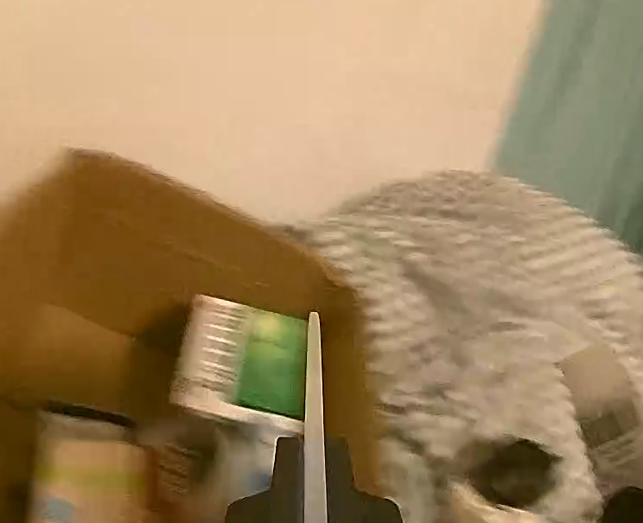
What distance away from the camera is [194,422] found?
28.9 cm

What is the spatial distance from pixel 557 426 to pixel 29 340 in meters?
0.440

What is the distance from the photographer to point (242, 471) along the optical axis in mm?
260

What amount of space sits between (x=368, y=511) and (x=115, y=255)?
31.7 cm

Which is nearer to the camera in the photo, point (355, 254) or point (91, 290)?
point (91, 290)

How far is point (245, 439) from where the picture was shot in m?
0.281

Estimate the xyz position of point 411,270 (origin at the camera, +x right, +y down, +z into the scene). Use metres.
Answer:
(0.088, 0.008, 0.515)

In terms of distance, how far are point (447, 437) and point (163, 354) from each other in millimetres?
241

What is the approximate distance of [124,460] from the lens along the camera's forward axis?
0.807 feet

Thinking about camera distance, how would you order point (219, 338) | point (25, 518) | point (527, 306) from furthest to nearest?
point (527, 306), point (219, 338), point (25, 518)

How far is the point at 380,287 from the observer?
0.504 meters

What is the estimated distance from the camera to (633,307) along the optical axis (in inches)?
20.63

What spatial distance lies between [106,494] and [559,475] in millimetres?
365

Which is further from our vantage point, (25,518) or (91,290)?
(91,290)

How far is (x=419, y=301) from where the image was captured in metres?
0.499

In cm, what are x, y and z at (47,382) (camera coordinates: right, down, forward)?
(-18.4, 7.8, 31.7)

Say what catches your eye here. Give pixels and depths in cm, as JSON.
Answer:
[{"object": "open box", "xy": [117, 261], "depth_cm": 36.3}]

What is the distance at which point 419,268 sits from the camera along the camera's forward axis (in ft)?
1.693
